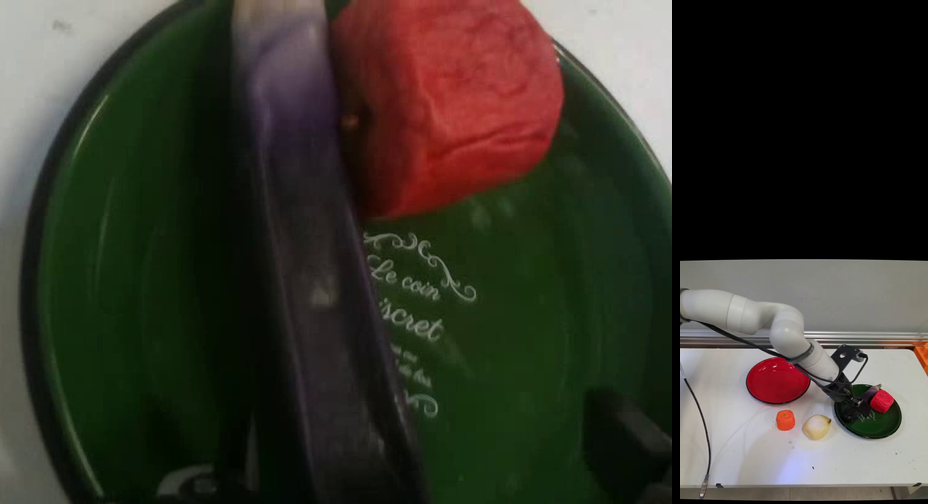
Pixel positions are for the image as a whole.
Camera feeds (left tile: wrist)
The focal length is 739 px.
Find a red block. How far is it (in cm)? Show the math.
Location: (444, 98)
Endpoints: (347, 113), (561, 78)
Size in the image = √((561 - 347)² + (113 - 78)²) = 217 px
Actual size ≈ 6.3 cm
Depth = focal length · actual size / size in the image = 739 · 6.3 / 217 = 21.5 cm
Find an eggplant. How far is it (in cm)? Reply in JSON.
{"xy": [309, 319], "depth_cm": 18.3}
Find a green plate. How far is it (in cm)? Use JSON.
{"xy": [121, 319], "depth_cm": 21.9}
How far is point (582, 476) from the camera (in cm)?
25.7
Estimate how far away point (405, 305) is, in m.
0.259
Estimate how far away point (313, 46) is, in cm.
21.4
